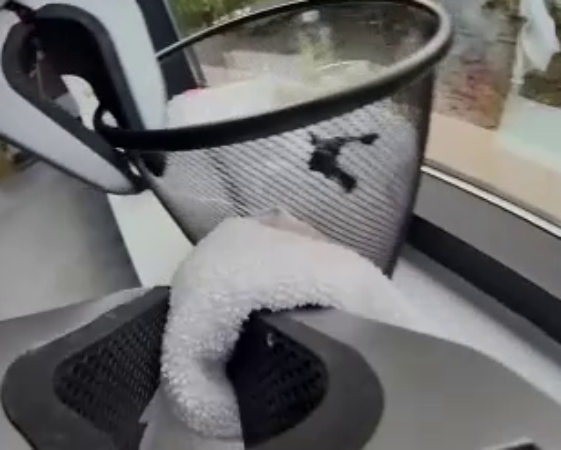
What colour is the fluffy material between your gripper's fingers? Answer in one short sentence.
The fluffy material is white.
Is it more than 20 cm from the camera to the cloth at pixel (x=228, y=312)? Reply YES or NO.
NO
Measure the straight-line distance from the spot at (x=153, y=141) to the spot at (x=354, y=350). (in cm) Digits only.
9.5
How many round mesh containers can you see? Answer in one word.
One
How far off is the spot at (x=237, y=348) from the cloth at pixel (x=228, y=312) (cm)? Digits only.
1.7
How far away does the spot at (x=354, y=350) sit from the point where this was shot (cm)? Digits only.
7.8
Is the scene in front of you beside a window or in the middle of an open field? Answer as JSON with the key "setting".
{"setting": "beside a window"}
